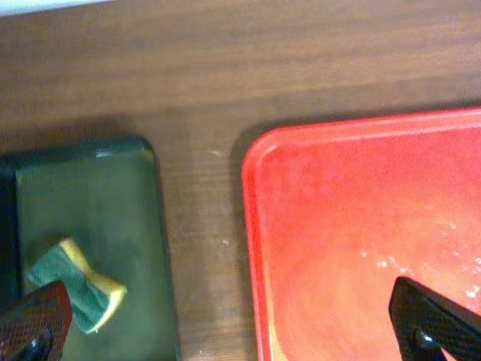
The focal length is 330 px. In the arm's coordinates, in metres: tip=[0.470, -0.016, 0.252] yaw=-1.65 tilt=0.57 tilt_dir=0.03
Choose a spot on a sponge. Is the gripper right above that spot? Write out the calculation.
Sponge: at (96, 294)
Spot straight below the gripper: (248, 239)
Error right in the picture ≈ -0.152 m
Error up in the picture ≈ -0.055 m
Picture right, in the arm's axes = (cos(yaw), sin(yaw)) = (cos(-1.65), sin(-1.65)) = (-0.079, -0.997)
Picture up, in the arm's axes = (-sin(yaw), cos(yaw)) = (0.997, -0.079)
Move = error right × picture right + error up × picture up = -0.152 × (-0.079, -0.997) + (-0.055) × (0.997, -0.079) = (-0.043, 0.156) m
New position = tip + move = (0.470, -0.016) + (-0.043, 0.156) = (0.427, 0.140) m
Distance to move = √((-0.043)² + 0.156²) = 0.162 m
Lined up (within 0.02 m)? 0.162 ≥ 0.02, so no
